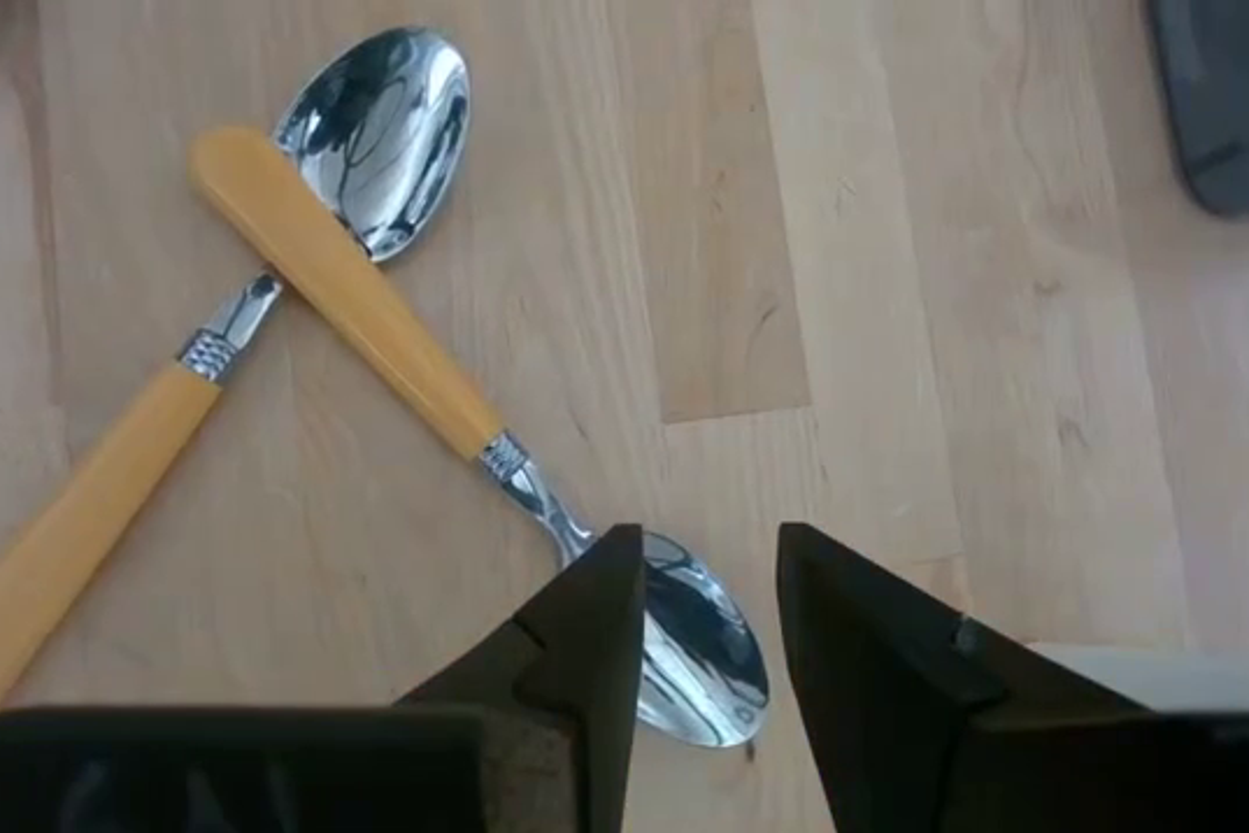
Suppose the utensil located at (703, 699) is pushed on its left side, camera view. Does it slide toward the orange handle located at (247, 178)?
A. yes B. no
B
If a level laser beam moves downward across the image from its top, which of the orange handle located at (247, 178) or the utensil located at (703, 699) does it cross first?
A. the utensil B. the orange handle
B
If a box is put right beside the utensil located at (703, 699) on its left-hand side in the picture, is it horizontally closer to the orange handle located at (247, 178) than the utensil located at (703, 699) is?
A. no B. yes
B
